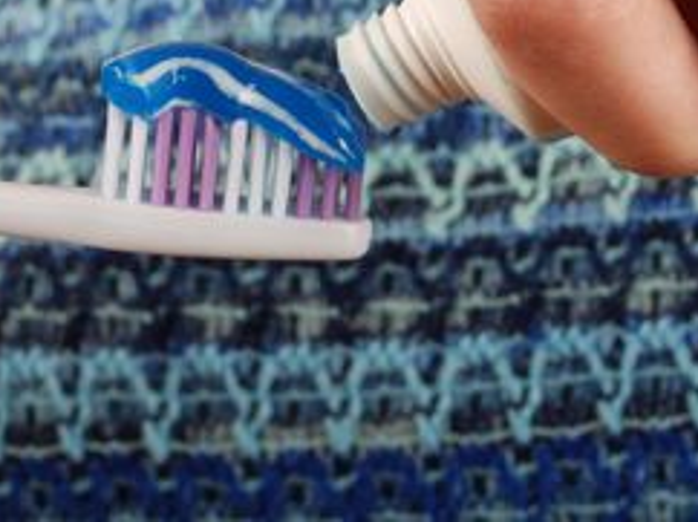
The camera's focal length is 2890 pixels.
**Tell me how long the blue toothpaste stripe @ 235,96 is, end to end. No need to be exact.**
About 32mm

